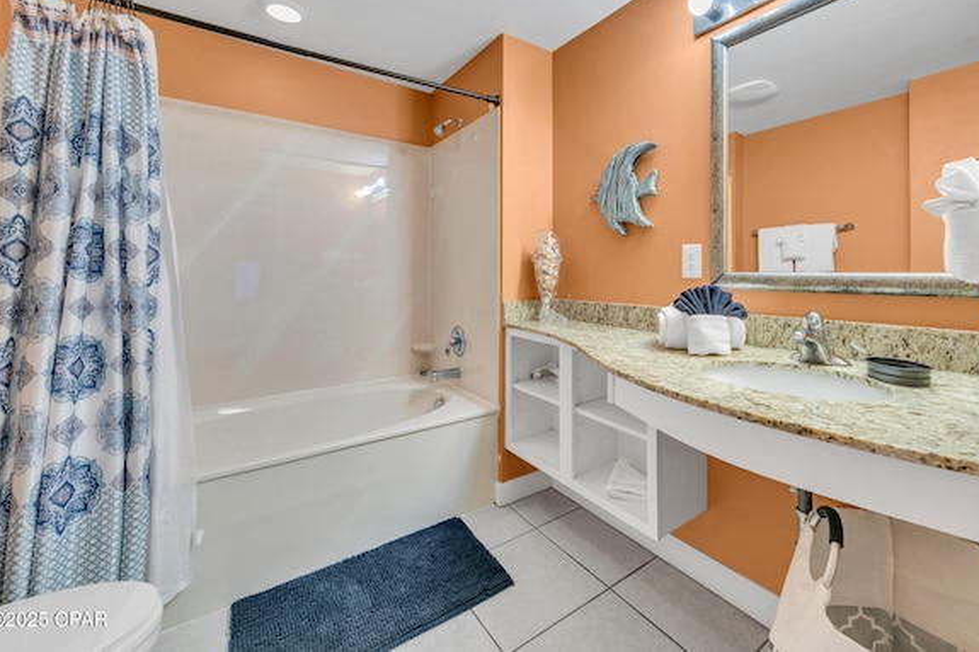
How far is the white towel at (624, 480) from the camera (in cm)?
146.7
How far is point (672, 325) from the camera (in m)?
1.31
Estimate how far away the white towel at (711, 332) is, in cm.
120.9
